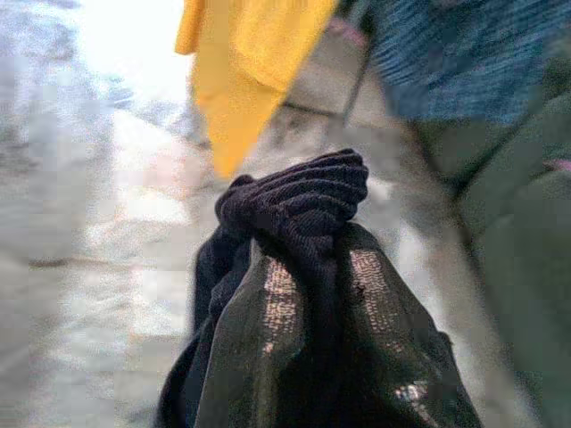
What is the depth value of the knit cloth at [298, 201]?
Approximately 3.1 in.

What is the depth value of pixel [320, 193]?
Approximately 3.4 in.

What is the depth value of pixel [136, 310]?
Approximately 29.4 in.

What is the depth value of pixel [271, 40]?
Approximately 21.4 in.

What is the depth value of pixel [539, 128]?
Approximately 36.2 in.

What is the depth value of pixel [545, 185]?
Approximately 32.8 in.

